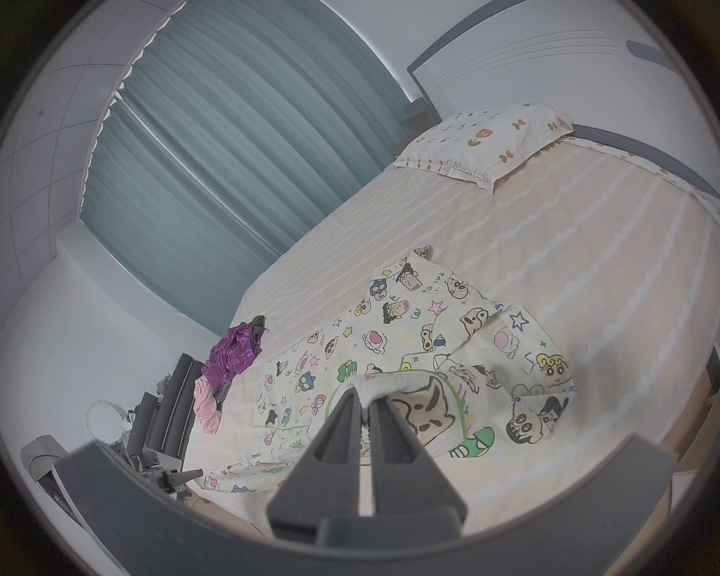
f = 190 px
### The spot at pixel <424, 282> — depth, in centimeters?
34.4 cm from the camera.

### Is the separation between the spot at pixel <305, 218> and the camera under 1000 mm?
no

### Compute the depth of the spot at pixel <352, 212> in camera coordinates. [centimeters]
It's 95.2 cm away.

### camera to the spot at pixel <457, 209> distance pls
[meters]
Estimated at 0.422 m.

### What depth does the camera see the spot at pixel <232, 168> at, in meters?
That's 1.189 m.

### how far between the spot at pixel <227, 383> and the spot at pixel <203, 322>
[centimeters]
Approximately 205.5 cm.

